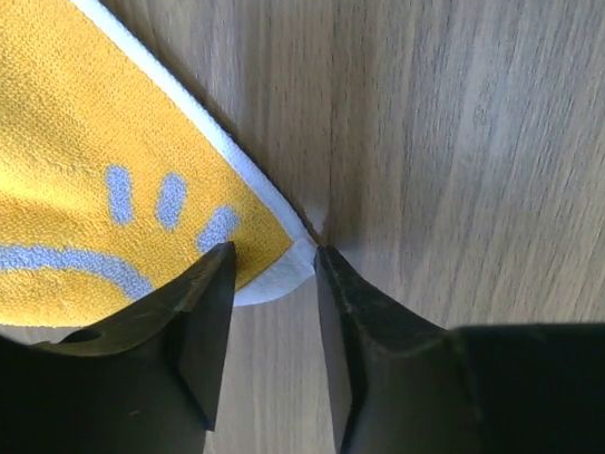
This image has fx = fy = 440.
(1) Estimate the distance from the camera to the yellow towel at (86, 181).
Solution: Estimated at 14.2 cm.
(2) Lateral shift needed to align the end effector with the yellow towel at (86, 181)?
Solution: Estimate: 6.1 cm left.
